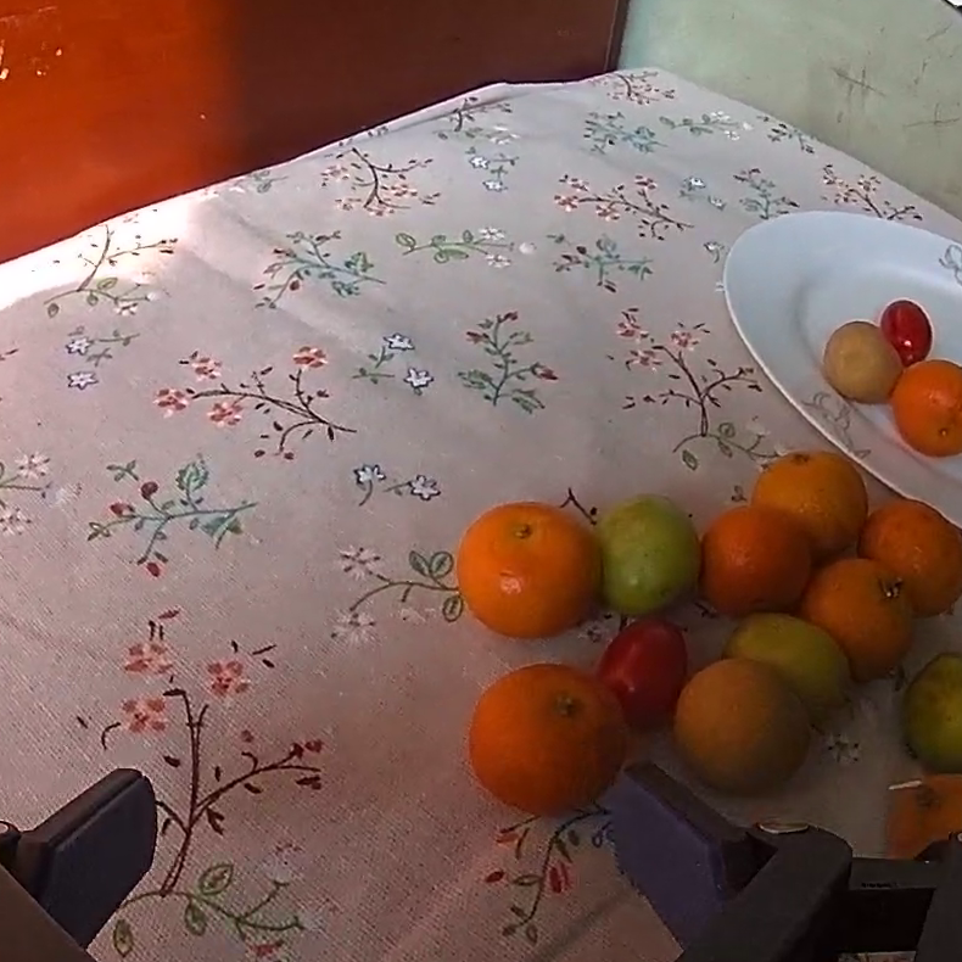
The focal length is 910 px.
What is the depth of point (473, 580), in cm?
20.5
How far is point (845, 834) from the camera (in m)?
0.18
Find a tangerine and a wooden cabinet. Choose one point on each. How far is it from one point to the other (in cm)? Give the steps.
Tangerine: at (544, 739), depth ≈ 17.0 cm
Wooden cabinet: at (195, 27), depth ≈ 31.0 cm
Difference in the image plane ≈ 26.8 cm
Depth difference = 31.0 - 17.0 = 14.0 cm
Total distance = √(difference in the image plane² + depth difference²) = √(26.8² + 14.0²) = 30.2 cm
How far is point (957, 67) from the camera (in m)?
0.34
